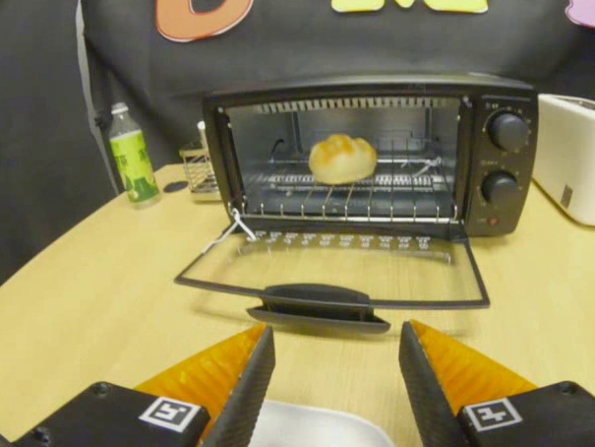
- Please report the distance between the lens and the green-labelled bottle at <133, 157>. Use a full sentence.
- The distance between the lens and the green-labelled bottle at <133, 157> is 19.3 inches.
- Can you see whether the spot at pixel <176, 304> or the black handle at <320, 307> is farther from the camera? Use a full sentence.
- When the spot at pixel <176, 304> and the black handle at <320, 307> are compared by camera distance, the farther is the spot at pixel <176, 304>.
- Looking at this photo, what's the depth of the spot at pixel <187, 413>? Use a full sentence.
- The distance from the camera to the spot at pixel <187, 413> is 2.8 inches.
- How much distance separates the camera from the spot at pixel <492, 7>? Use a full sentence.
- Relative to the camera, the spot at pixel <492, 7> sits at a depth of 17.1 inches.
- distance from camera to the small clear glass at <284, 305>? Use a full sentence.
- The camera can't see the small clear glass from here.
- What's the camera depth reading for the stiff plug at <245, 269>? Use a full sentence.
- The camera can't see the stiff plug from here.
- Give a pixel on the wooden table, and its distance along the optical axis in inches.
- <587, 317>, 6.8 inches
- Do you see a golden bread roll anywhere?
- yes
